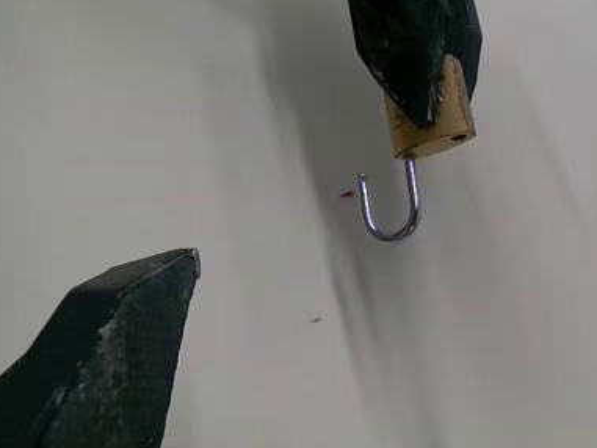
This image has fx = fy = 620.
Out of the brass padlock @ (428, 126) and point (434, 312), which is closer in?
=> Of the brass padlock @ (428, 126) and point (434, 312), the lower depth value goes to the brass padlock @ (428, 126).
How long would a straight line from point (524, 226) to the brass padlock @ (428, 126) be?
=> Straight-line distance, point (524, 226) to the brass padlock @ (428, 126): 5.1 inches.
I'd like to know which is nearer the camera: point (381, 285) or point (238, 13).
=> For point (381, 285) versus point (238, 13), closer to the camera is point (381, 285).
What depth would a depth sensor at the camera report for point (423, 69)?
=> In camera coordinates, point (423, 69) has a depth of 6.4 inches.
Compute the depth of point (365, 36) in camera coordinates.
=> Point (365, 36) is at a depth of 6.7 inches.
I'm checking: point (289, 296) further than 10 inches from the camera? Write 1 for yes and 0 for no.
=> 0
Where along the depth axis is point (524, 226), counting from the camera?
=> In camera coordinates, point (524, 226) has a depth of 10.7 inches.
